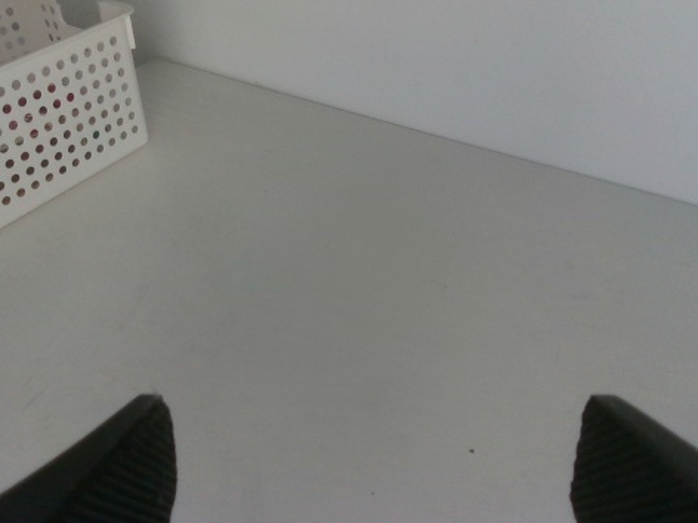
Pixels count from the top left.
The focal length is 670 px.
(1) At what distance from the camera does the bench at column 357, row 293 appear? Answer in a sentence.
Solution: The bench at column 357, row 293 sits 547 mm from the camera.
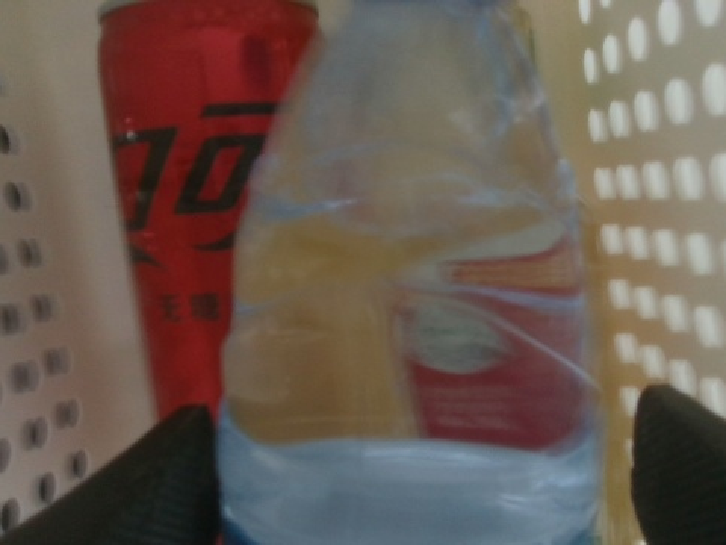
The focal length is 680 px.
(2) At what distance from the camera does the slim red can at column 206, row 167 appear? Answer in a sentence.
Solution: The slim red can at column 206, row 167 sits 152 mm from the camera.
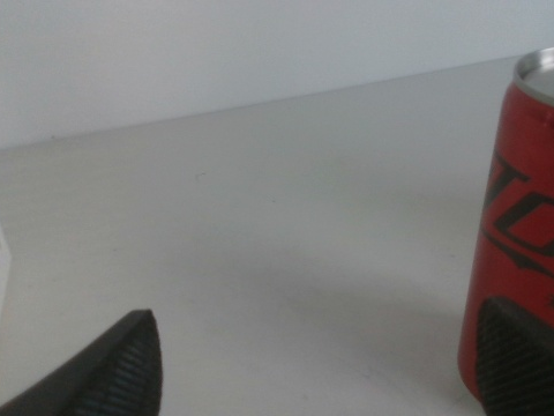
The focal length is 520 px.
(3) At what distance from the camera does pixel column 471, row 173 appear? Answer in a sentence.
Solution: Pixel column 471, row 173 sits 407 mm from the camera.
